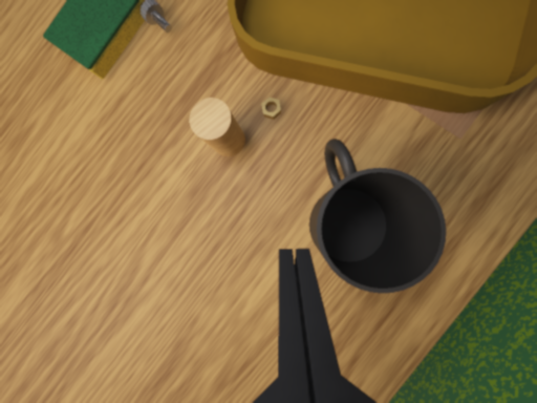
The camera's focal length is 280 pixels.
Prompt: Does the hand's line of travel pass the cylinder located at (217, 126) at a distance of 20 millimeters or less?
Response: No.

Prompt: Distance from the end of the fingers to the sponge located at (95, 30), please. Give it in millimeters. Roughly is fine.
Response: About 349 millimeters.

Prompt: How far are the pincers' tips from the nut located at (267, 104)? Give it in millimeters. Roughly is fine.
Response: About 230 millimeters.

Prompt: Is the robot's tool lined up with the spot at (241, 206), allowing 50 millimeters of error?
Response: No.

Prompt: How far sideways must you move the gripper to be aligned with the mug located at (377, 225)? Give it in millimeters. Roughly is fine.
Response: Right: 103 millimeters.

